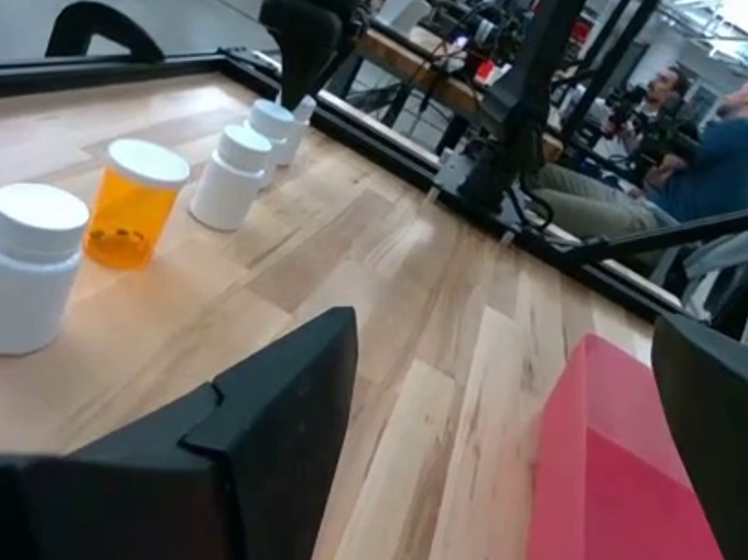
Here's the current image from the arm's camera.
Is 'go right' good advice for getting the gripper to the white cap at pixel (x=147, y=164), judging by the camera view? No.
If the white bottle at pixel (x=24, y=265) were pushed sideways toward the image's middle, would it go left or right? Right.
